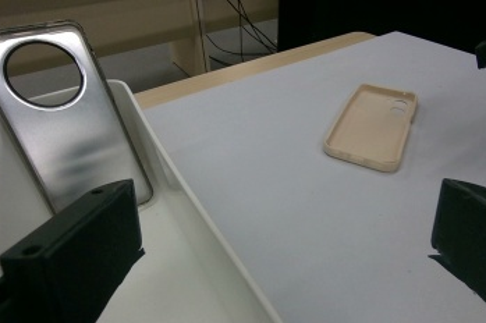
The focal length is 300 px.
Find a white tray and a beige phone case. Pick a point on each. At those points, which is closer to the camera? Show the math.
White tray: pixel (197, 209), depth ≈ 15.6 cm
Beige phone case: pixel (372, 125), depth ≈ 37.3 cm
Compare the depths: 15.6 < 37.3
Answer: white tray
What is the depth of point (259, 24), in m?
1.957
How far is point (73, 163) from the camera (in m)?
0.251
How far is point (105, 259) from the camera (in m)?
0.073
